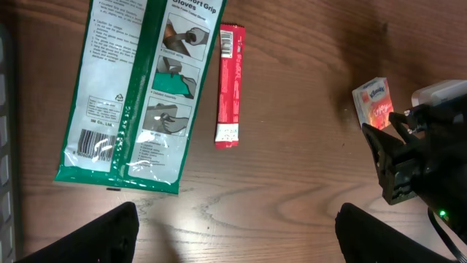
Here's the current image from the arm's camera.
The distance separating the red stick packet located at (232,31) from the fingertips is 25.3 cm.
The gap from the gripper tips to the green packet located at (139,88) is around 21.8 cm.
